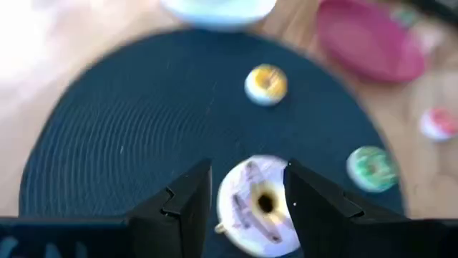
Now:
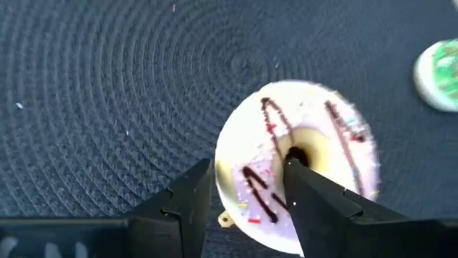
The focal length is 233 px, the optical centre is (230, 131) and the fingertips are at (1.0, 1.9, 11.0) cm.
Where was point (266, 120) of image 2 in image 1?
[249, 173]
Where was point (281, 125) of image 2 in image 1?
[258, 176]
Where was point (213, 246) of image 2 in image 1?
[210, 256]
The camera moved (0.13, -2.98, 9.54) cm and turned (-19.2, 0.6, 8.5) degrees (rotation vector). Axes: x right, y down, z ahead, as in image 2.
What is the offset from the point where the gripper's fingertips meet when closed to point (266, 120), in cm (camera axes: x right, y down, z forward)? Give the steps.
In image 1: (249, 173)
Lens distortion: small
Corrected for the turn = (249, 173) rotated by (19.2, -0.6, -8.5) degrees = (247, 91)
Shift in y = 91 − 120 = -29 px
Pixels from centre = 91 − 131 = -40 px
Depth = (focal length × move down − pixels from centre × move ahead) ÷ shift = (233 × (-2.98) − (-40) × 9.54) ÷ (-29) = (-694.34 − (-381.6)) ÷ (-29) = -312.74 ÷ (-29) = 10.8 cm
Right of the camera = (x − centre x) × depth ÷ focal length = (266 − 230) × 10.8 ÷ 233 = 1.7 cm
Down from the camera = (y − centre y) × depth ÷ focal length = (120 − 131) × 10.8 ÷ 233 = -0.5 cm
Offset = (right, down, depth) − fingertips = (1.7, -0.5, 10.8) − (1.0, 1.9, 11.0) = (0.7, -2.4, -0.2) cm
Would closing now pinch that exact spot? no
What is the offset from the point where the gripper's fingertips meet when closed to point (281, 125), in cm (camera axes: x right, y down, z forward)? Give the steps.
In image 1: (258, 176)
Lens distortion: small
Corrected for the turn = (258, 176) rotated by (19.2, -0.6, -8.5) degrees = (256, 93)
Shift in y = 93 − 125 = -32 px
Pixels from centre = 93 − 131 = -38 px
Depth = (focal length × move down − pixels from centre × move ahead) ÷ shift = (233 × (-2.98) − (-38) × 9.54) ÷ (-32) = (-694.34 − (-362.52)) ÷ (-32) = -331.82 ÷ (-32) = 10.4 cm
Right of the camera = (x − centre x) × depth ÷ focal length = (281 − 230) × 10.4 ÷ 233 = 2.3 cm
Down from the camera = (y − centre y) × depth ÷ focal length = (125 − 131) × 10.4 ÷ 233 = -0.3 cm
Offset = (right, down, depth) − fingertips = (2.3, -0.3, 10.4) − (1.0, 1.9, 11.0) = (1.3, -2.2, -0.6) cm
Would closing now pinch that exact spot? no
